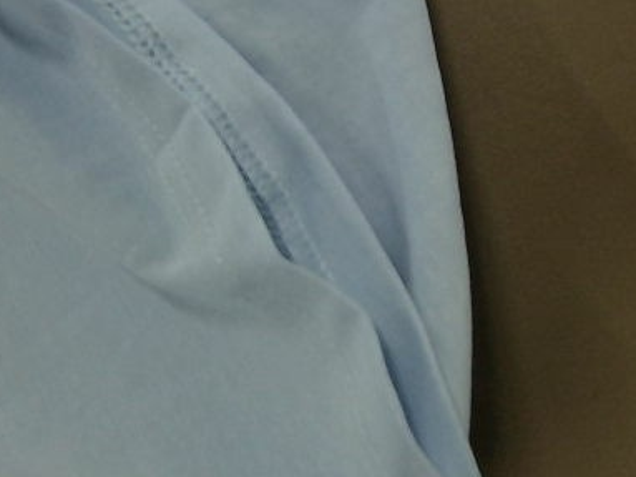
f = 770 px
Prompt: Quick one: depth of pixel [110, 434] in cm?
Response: 20.6 cm

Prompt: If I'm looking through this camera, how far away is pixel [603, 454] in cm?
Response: 18.1 cm

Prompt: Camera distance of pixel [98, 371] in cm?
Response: 20.8 cm

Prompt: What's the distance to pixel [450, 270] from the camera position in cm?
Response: 17.3 cm

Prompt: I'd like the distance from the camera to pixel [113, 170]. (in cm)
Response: 20.5 cm

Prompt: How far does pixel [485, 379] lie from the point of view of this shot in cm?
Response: 18.4 cm

